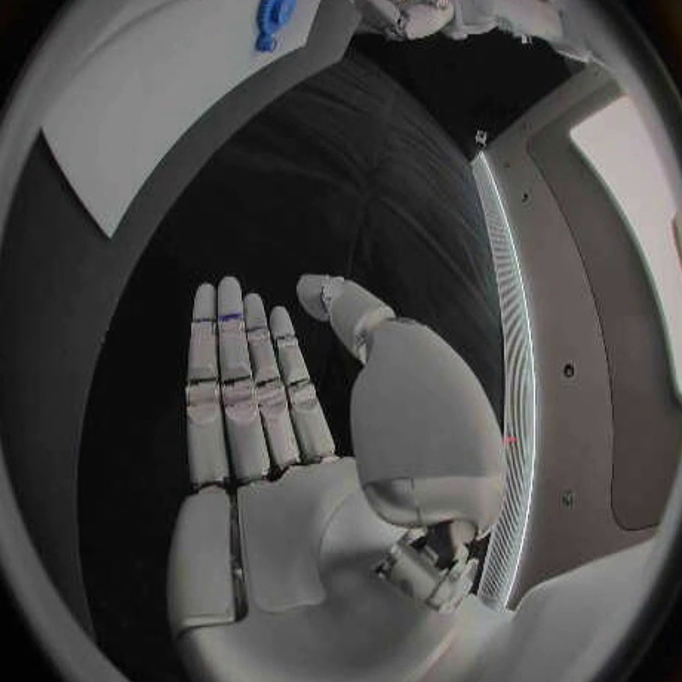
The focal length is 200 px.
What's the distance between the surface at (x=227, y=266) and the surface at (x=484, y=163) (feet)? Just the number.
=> 10.3
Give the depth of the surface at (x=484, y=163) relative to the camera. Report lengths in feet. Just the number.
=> 6.1
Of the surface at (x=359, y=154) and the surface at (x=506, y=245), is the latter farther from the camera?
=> Yes
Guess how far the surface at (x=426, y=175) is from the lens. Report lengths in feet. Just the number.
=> 4.0
